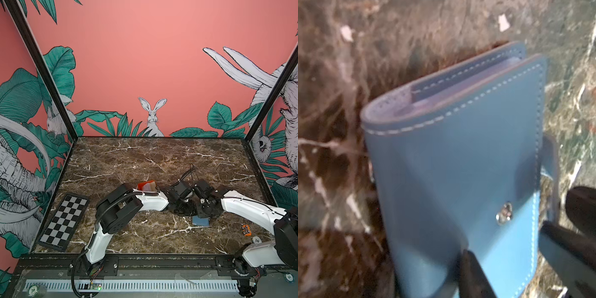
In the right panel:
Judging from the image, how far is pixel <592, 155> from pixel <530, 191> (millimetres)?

Just about 130mm.

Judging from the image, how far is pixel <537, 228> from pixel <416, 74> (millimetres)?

Just about 92mm.

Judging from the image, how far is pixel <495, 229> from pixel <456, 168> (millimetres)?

Just about 39mm.

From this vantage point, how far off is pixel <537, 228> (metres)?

I'd say 0.14m.

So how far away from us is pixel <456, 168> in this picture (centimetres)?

The camera is 8cm from pixel <456, 168>.

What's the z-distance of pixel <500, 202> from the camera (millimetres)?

Its depth is about 109mm.

